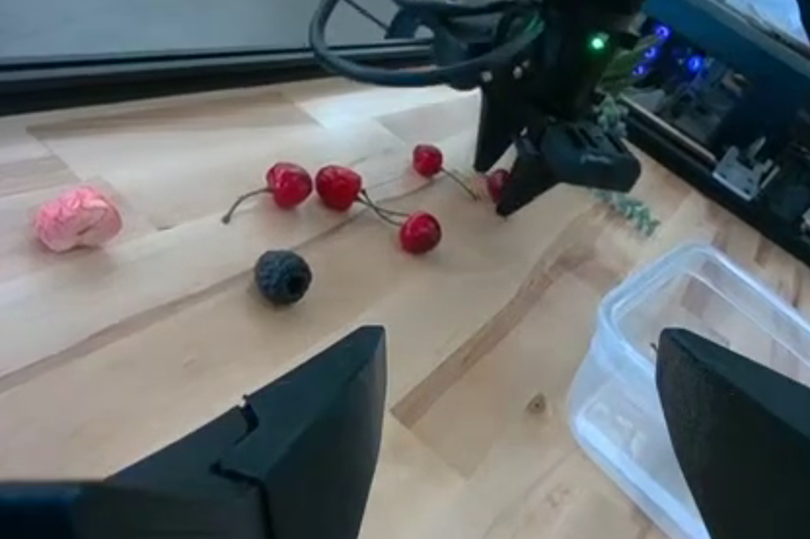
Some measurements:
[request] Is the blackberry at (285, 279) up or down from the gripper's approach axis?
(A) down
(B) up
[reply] A
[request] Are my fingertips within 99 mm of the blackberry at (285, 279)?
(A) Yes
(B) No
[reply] B
